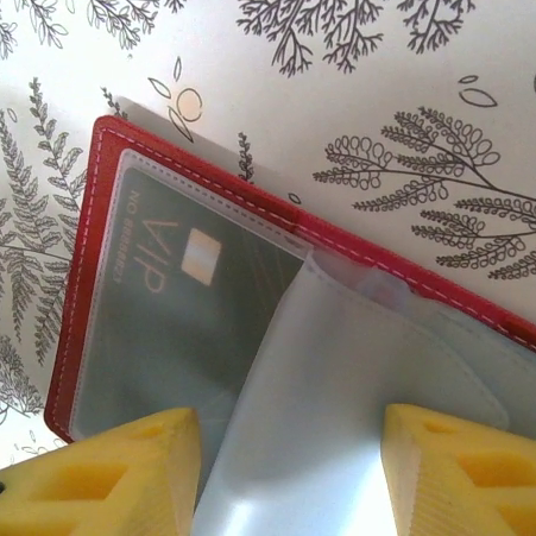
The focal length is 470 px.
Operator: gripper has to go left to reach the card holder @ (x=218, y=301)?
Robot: Yep
